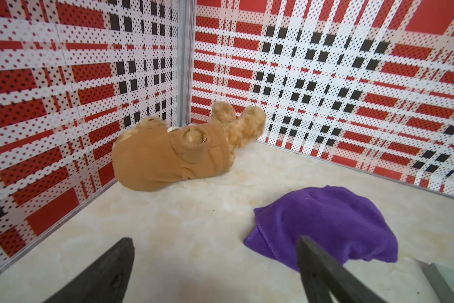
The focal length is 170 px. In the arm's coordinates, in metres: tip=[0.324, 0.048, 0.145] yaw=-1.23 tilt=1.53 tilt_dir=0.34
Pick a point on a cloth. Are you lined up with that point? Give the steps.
Cloth: pixel (331, 222)
Spot straight below the gripper: below the picture
Gap right in the picture ≈ 0.160 m
Gap up in the picture ≈ 0.084 m
Picture right, in the arm's axes = (cos(yaw), sin(yaw)) = (cos(-1.23), sin(-1.23)) = (0.334, -0.942)
Picture up, in the arm's axes = (-sin(yaw), cos(yaw)) = (0.942, 0.334)
Move = gap right × picture right + gap up × picture up = 0.160 × (0.334, -0.942) + 0.084 × (0.942, 0.334) = (0.133, -0.123) m
Target = tip + move = (0.324, 0.048) + (0.133, -0.123) = (0.457, -0.075) m
Length of the move = √(0.133² + (-0.123)²) = 0.181 m
Lined up (within 0.02 m)? 0.181 ≥ 0.02, so no
